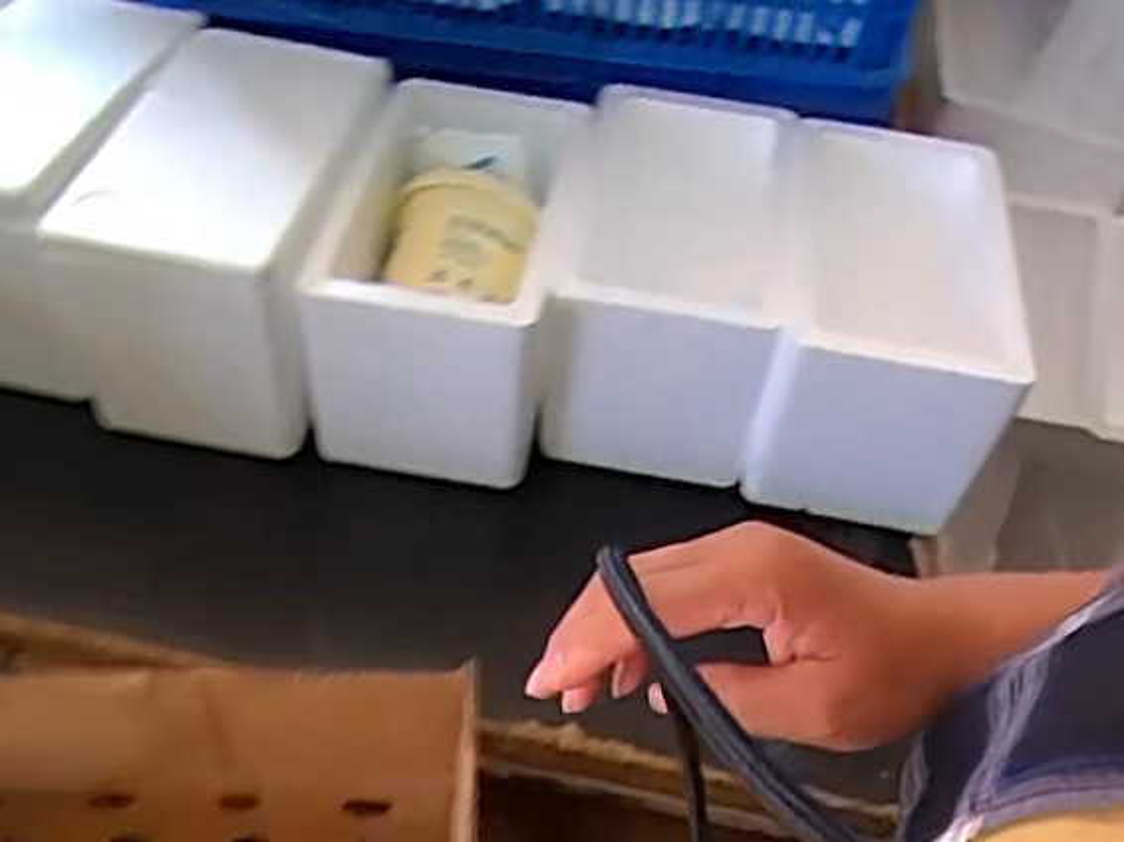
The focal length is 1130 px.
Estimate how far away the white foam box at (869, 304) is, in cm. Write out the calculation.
Edge pixels: (935, 139), (871, 525)
Physical size ≈ 27.2 cm
Size in pixels = sqrt((935 - 871)^2 + (525 - 139)^2) = 391 px
Distance from the camera = focal length * physical size / size in pixels = 1130 * 27.2 / 391 = 78.6 cm
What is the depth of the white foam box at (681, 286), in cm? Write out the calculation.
Edge pixels: (693, 95), (640, 474)
Physical size ≈ 27.1 cm
Size in pixels = sqrt((693 - 640)^2 + (474 - 95)^2) = 383 px
Distance from the camera = focal length * physical size / size in pixels = 1130 * 27.1 / 383 = 80.0 cm
